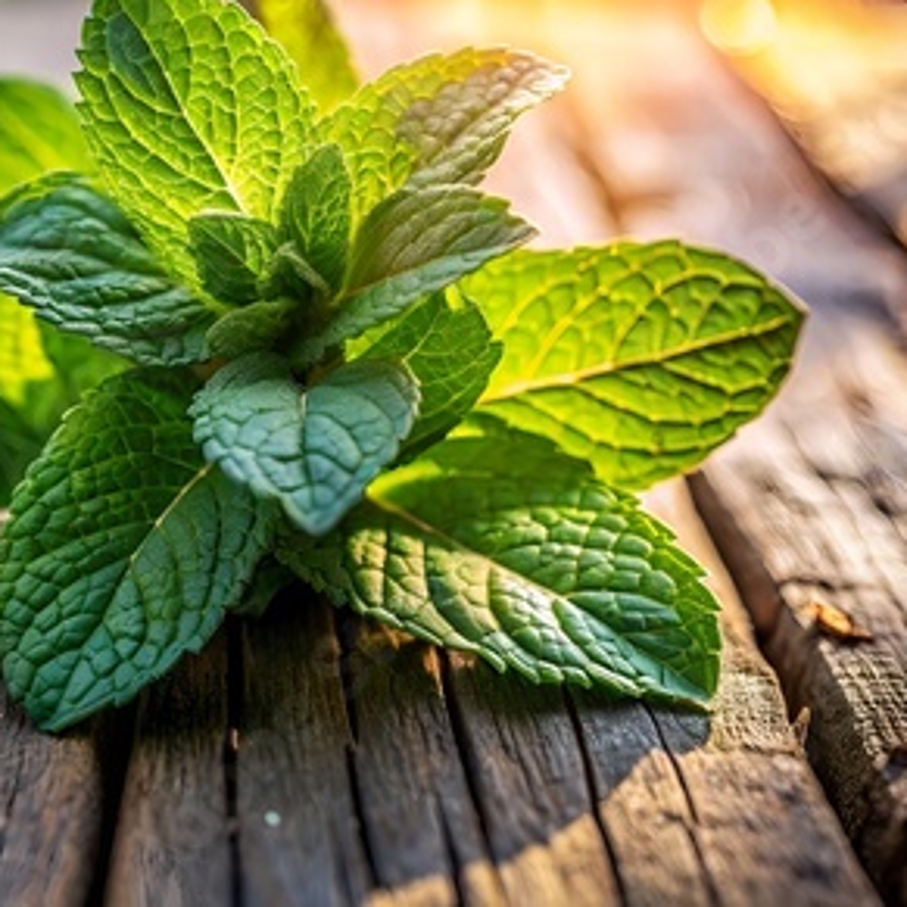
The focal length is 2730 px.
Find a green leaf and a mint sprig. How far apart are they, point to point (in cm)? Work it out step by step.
Green leaf: at (525, 571), depth ≈ 32.4 cm
Mint sprig: at (229, 359), depth ≈ 33.1 cm
Gap across the image ≈ 4.3 cm
Depth gap = 33.1 - 32.4 = 0.7 cm
Total distance = sqrt(gap across the image^2 + depth gap^2) = sqrt(4.3^2 + 0.7^2) = 4.4 cm
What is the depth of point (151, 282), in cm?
33.5
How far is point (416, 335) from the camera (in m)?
0.328
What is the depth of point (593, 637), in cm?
31.6
